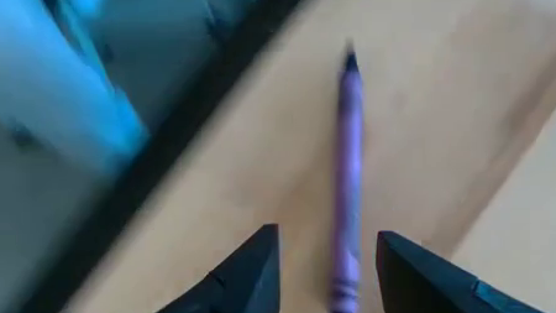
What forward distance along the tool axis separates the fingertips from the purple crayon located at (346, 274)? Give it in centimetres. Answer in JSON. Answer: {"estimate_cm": 1.7}
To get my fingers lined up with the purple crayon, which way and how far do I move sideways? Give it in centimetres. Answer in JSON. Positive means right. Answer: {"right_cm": 0.4}
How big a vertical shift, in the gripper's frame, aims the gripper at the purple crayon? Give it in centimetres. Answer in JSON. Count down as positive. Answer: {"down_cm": 2.1}
